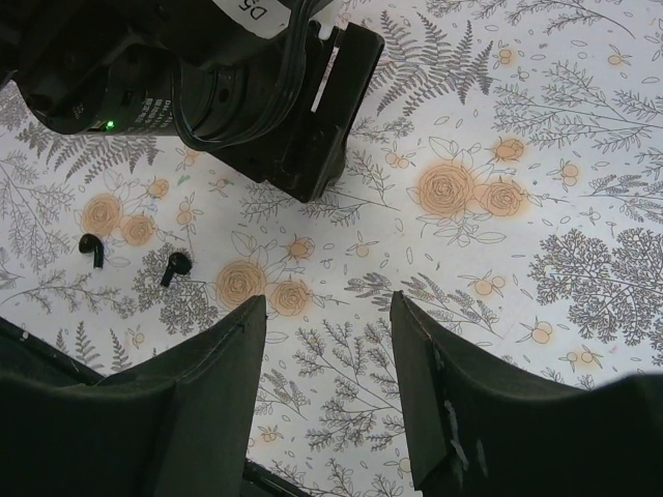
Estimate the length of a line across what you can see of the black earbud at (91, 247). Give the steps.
True span ≈ 2.5 cm
Endpoints: (82, 237), (103, 260)
Apparent span = √((103 - 82)² + (260 - 237)²) = 31 px
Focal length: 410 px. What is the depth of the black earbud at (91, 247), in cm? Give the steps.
Distance = focal length · true span / apparent span = 410 · 2.5 / 31 = 33.1 cm
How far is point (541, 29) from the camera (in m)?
0.321
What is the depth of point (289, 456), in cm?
27.9
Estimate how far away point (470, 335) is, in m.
0.277
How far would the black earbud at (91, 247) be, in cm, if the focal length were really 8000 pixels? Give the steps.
Distance = focal length · true span / apparent span = 8000 · 2.5 / 31 = 645.2 cm
